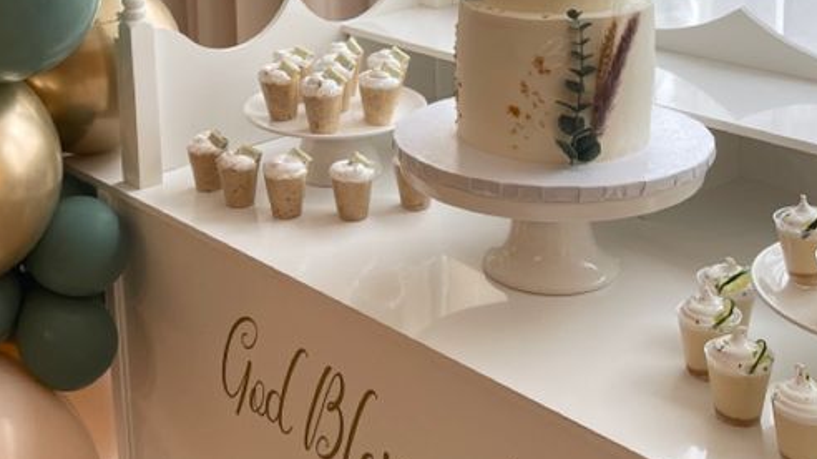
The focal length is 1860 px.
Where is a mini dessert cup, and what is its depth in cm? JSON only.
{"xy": [807, 423], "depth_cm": 158.9}
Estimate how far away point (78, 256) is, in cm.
212.9
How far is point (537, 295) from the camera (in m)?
1.923
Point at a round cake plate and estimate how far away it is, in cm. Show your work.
Position in the image: (555, 195)
Opposite edges: (406, 172), (688, 198)
Apparent span = sqrt((688 - 406)^2 + (198 - 172)^2) = 283 px
Real span ≈ 28.1 cm
Depth = focal length * real span / apparent span = 1860 * 28.1 / 283 = 184.7 cm
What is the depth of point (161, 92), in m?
2.271
